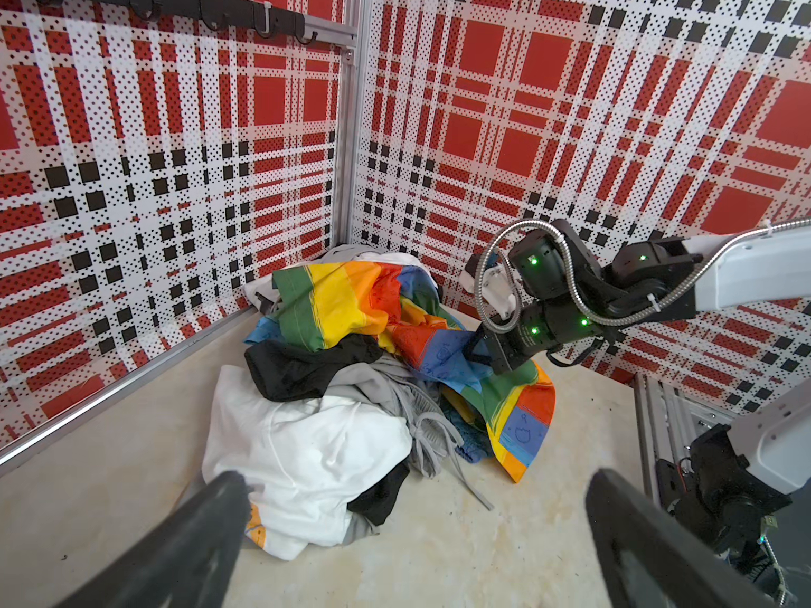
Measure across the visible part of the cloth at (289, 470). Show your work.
Physical span ≈ 19.6 cm
Edge pixels: (206, 447), (362, 491)
Span in pixels = √((362 − 206)² + (491 − 447)²) = 162 px
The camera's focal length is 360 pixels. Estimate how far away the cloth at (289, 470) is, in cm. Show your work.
Distance = focal length × physical span ÷ span in pixels = 360 × 19.6 ÷ 162 = 43.6 cm
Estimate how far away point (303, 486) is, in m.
0.388
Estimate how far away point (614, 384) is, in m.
0.703
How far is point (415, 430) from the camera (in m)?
0.468
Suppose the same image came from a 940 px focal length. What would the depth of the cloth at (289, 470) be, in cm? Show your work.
Distance = focal length × physical span ÷ span in pixels = 940 × 19.6 ÷ 162 = 113.7 cm
